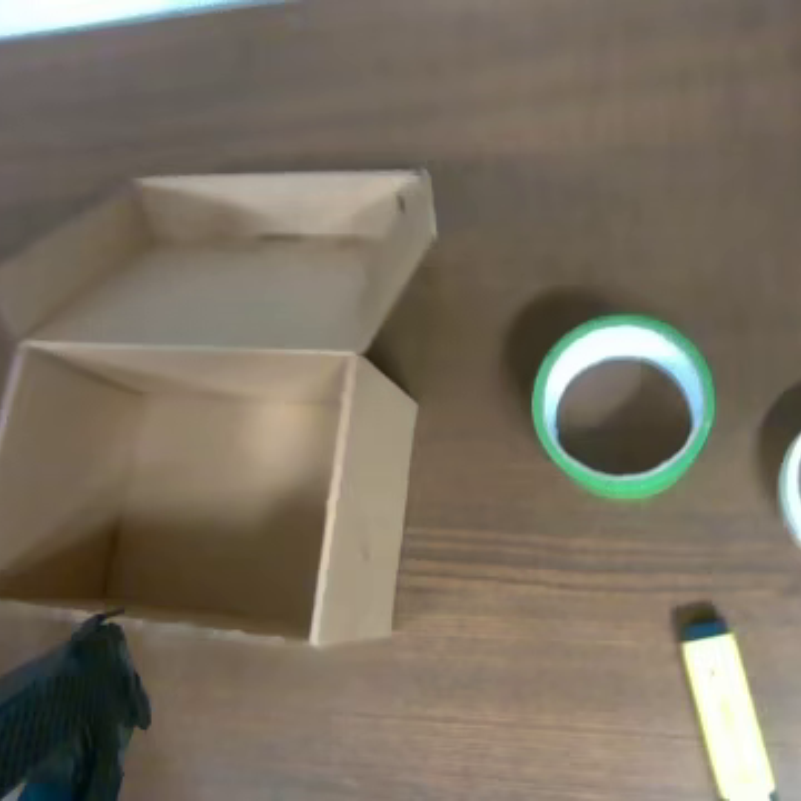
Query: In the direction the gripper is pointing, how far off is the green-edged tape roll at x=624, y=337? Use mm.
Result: The along-axis distance from the fingertips to the green-edged tape roll at x=624, y=337 works out to 290mm.
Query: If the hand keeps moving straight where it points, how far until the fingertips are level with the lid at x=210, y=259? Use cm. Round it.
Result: The gripper's remaining advance to be level with the lid at x=210, y=259 is 37cm.
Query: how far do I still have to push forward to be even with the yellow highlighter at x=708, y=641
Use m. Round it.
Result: Along the gripper's pointing direction, the yellow highlighter at x=708, y=641 lies ahead of the fingertips by 0.21m.
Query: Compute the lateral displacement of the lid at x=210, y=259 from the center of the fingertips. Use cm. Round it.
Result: Lining my fingers up with the lid at x=210, y=259 takes a sideways move of 18cm to the left.
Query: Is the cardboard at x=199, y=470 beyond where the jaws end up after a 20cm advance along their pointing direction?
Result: yes
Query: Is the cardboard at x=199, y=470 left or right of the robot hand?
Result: In this image, the cardboard at x=199, y=470 sits on the gripper's left.
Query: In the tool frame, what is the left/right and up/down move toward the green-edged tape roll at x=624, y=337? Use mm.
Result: To center the green-edged tape roll at x=624, y=337 on the tool axis, the gripper moves 68mm to the right and 58mm down.
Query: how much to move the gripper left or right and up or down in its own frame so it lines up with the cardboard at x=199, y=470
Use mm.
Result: In the gripper's frame, pointing the fingers straight at the cardboard at x=199, y=470 calls for a shift of 185mm to the left and 157mm down.
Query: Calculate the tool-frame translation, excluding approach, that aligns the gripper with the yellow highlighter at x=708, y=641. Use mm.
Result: The in-plane displacement from the gripper axis to the yellow highlighter at x=708, y=641 amounts to 107mm to the right and 189mm down.
